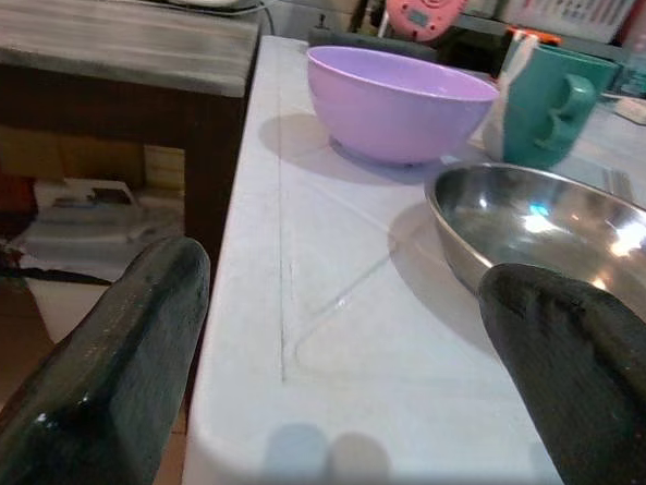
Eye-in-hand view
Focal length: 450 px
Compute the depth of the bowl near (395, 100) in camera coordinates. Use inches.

10.6 inches

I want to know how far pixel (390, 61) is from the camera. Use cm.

38.3 centimeters

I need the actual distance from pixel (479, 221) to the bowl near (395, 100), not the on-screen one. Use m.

0.089 meters

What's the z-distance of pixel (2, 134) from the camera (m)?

0.917 meters

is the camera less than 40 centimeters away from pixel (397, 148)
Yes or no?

Yes

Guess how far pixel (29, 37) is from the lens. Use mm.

458 millimeters

